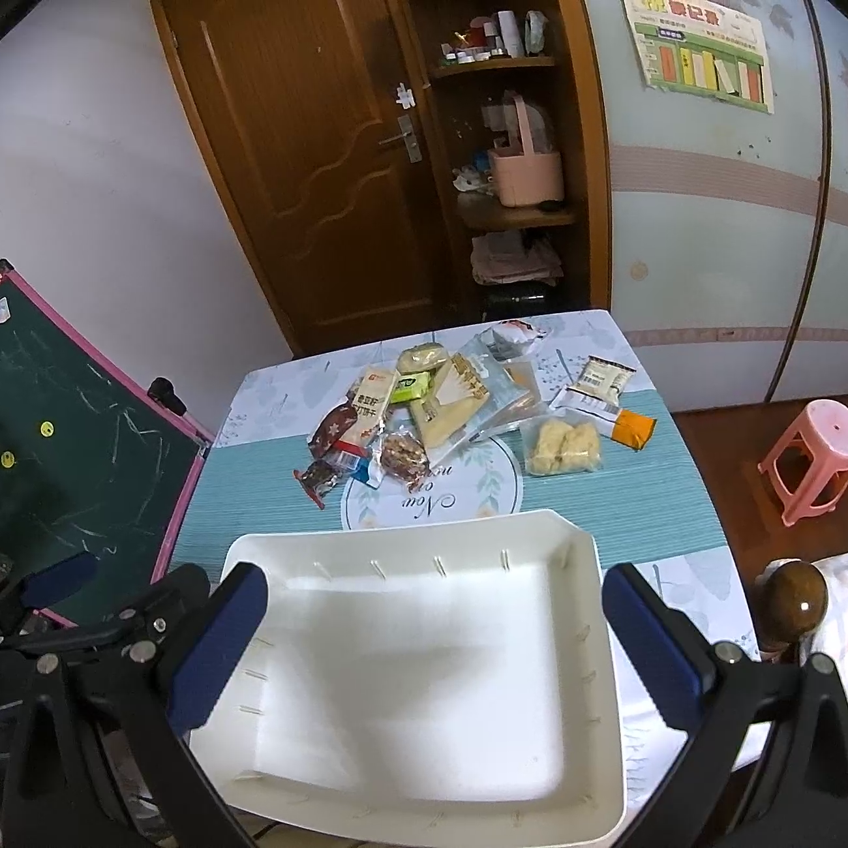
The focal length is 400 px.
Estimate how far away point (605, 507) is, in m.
0.373
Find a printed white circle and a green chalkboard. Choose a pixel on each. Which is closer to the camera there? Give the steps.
Printed white circle: at (478, 484), depth: about 42.8 cm
Green chalkboard: at (98, 487), depth: about 54.1 cm
Depths: 42.8 < 54.1
Answer: printed white circle
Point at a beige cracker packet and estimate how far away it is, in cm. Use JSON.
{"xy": [605, 378], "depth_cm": 46.6}
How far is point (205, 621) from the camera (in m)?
0.079
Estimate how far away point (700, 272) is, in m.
0.822
